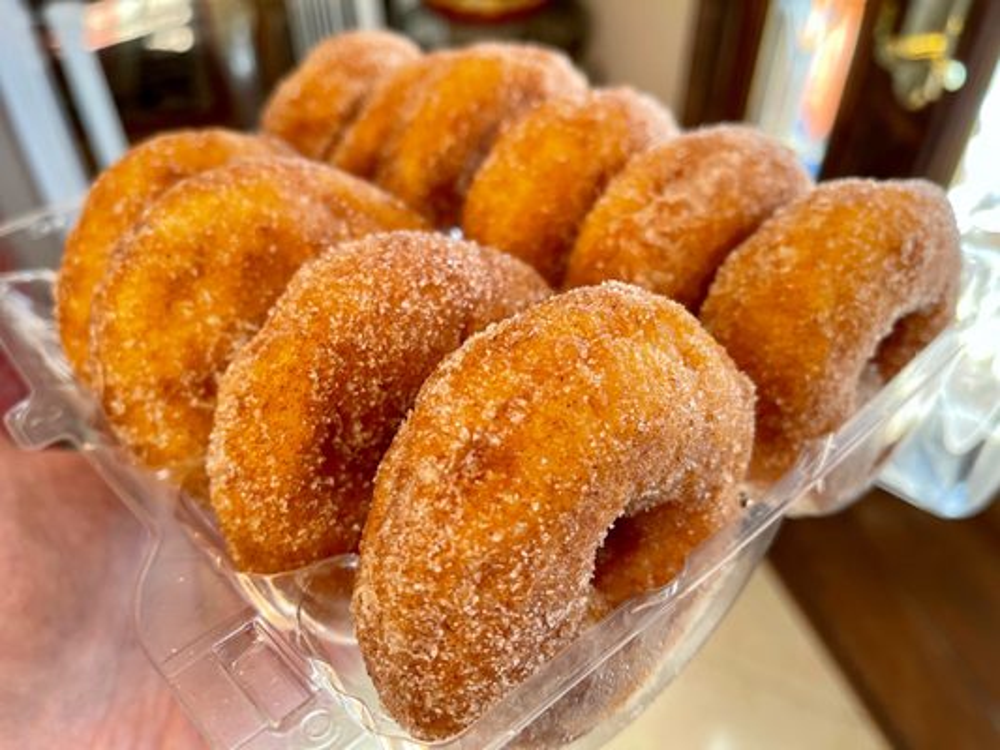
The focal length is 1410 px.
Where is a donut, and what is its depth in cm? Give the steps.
Position in the image: (539, 494)
Edges: (378, 689), (693, 317)
Size in pixels = sqrt((693 - 378)^2 + (689 - 317)^2) = 487 px
Physical size ≈ 7.8 cm
Depth = focal length * physical size / size in pixels = 1410 * 7.8 / 487 = 22.6 cm
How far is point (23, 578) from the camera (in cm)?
32.4
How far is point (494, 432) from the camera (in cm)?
22.2
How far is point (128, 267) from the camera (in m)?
0.270
